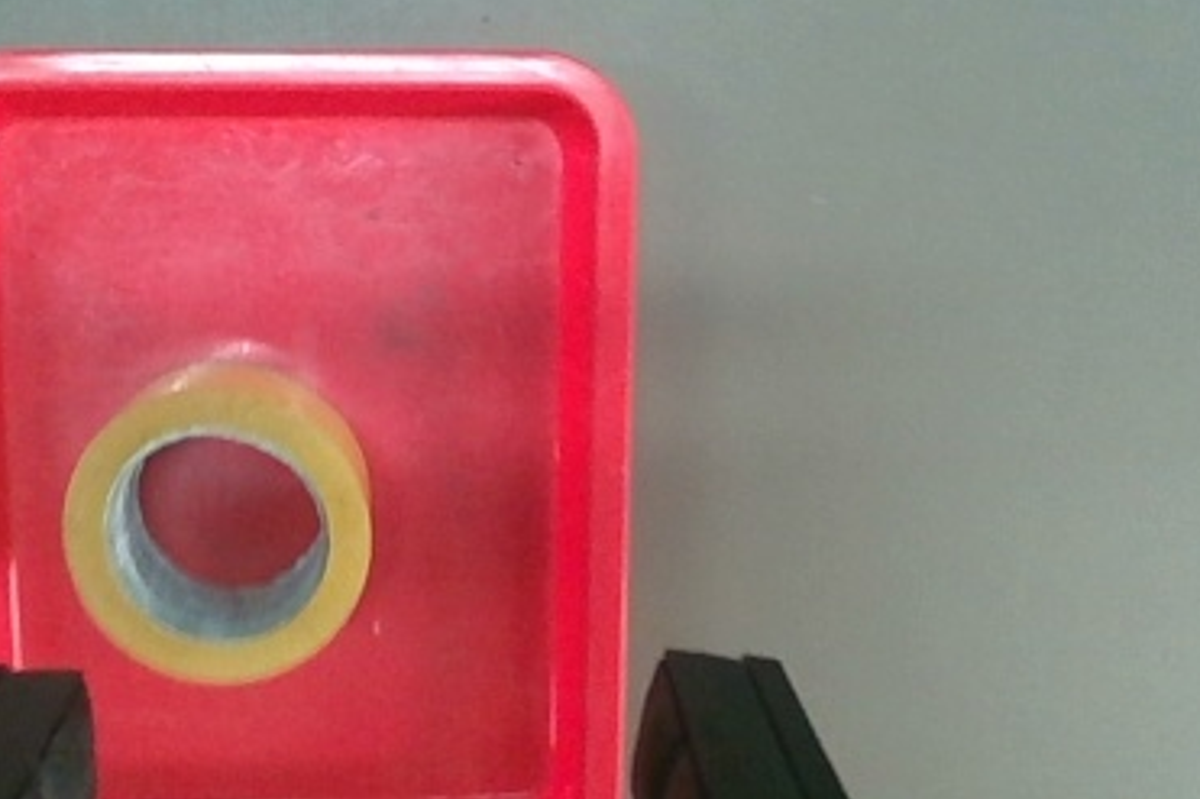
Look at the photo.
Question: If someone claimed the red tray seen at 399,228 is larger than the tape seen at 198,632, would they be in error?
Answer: no

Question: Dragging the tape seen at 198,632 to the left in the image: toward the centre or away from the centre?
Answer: away from the centre

